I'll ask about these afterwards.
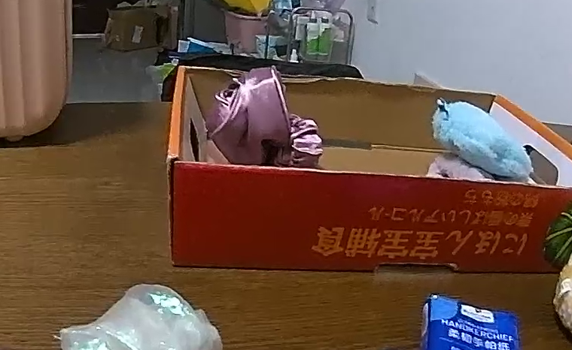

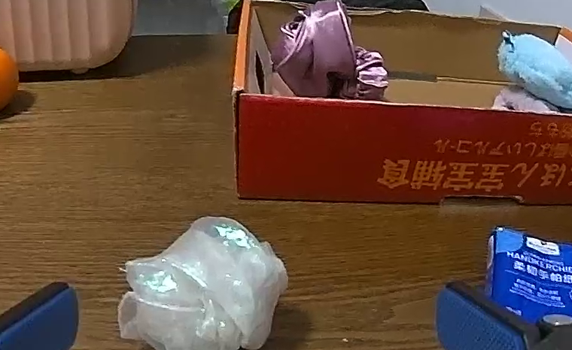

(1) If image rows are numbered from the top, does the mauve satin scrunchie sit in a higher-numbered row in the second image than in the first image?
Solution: no
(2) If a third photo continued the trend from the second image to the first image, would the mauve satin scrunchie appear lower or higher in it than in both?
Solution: lower
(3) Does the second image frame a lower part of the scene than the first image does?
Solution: yes
